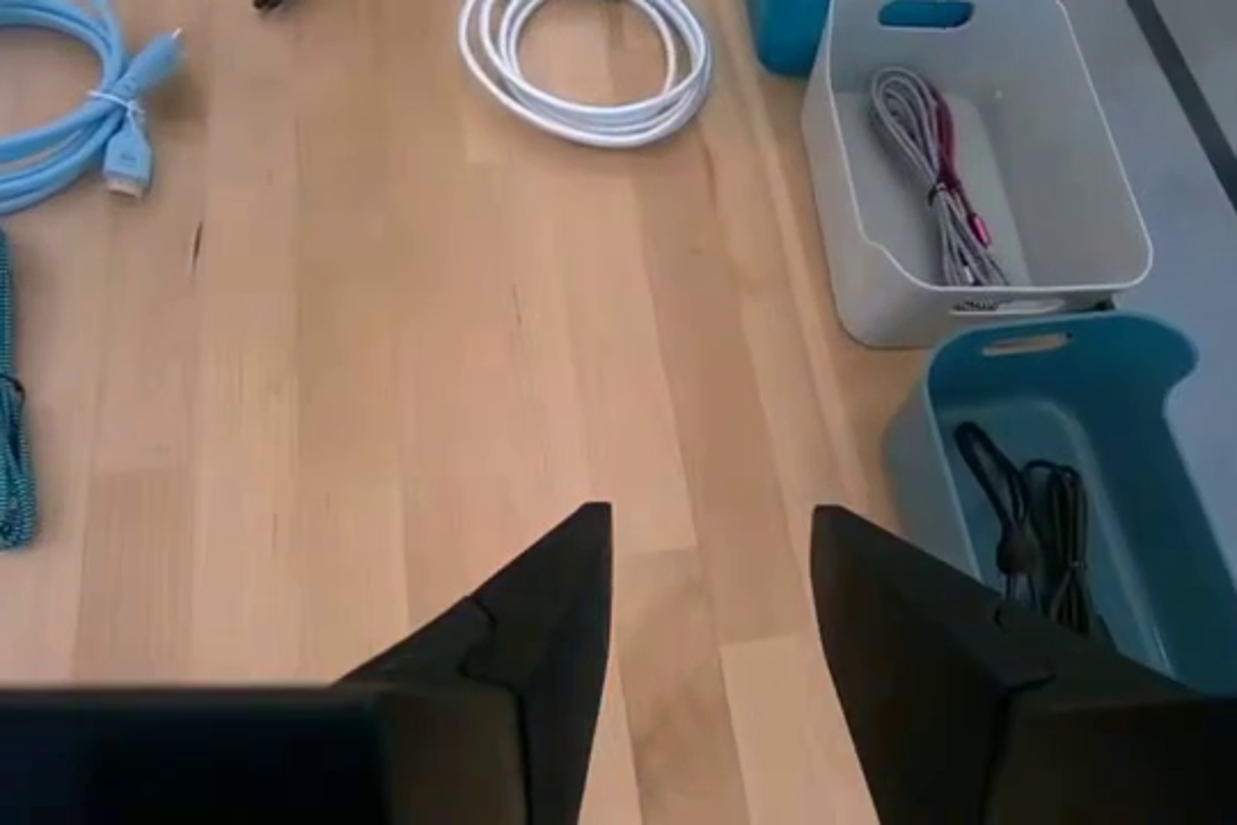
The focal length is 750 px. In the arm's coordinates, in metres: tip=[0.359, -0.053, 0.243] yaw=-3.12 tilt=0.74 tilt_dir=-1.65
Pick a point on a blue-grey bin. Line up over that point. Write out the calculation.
Blue-grey bin: pixel (1061, 381)
Where the gripper would land: (621, 650)
Gap right in the image: about 0.228 m
Gap up in the image: about 0.133 m
Image right, in the arm's axes = (cos(yaw), sin(yaw)) = (cos(-3.12), sin(-3.12)) = (-1.000, -0.022)
Image up, in the arm's axes = (-sin(yaw), cos(yaw)) = (0.022, -1.000)
Move = gap right * image right + gap up * image up = 0.228 * (-1.000, -0.022) + 0.133 * (0.022, -1.000) = (-0.225, -0.138) m
Target = tip + move = (0.359, -0.053) + (-0.225, -0.138) = (0.134, -0.191) m
Distance to move = sqrt((-0.225)^2 + (-0.138)^2) = 0.264 m
Lined up already (within 0.02 m)? 0.264 >= 0.02, so no
